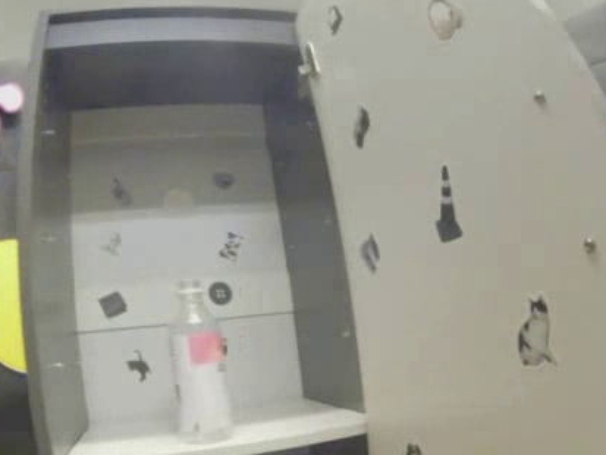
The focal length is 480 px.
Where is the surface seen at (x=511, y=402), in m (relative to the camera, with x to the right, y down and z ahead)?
(0.161, 0.138, 0.303)

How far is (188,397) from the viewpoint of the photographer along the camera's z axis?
480 mm

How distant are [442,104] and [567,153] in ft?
0.459

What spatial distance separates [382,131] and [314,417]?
411 mm

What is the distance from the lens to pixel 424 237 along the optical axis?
0.413 meters

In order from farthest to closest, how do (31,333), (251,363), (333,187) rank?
1. (251,363)
2. (333,187)
3. (31,333)

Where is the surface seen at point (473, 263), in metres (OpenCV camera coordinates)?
(0.135, 0.028, 0.353)

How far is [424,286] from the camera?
0.412 meters

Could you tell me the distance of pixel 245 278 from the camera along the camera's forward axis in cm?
81.8

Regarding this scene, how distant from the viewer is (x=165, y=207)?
824 mm

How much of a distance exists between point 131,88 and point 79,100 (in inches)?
4.16

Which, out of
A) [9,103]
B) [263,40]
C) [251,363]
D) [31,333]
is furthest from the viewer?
[9,103]

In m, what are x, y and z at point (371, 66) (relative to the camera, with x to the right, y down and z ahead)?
(0.078, -0.199, 0.480)

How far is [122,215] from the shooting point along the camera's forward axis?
793 mm

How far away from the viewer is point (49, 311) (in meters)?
0.479

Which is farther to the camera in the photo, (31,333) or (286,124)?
(286,124)

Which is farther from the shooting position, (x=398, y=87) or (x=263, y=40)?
(x=263, y=40)

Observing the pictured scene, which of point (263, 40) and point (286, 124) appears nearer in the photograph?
point (263, 40)

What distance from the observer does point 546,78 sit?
0.272 m

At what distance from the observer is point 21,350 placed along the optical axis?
2.560 feet

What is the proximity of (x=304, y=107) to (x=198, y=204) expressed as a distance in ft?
0.926

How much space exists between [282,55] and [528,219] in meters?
0.548

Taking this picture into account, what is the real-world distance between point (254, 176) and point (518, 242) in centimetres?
65.4
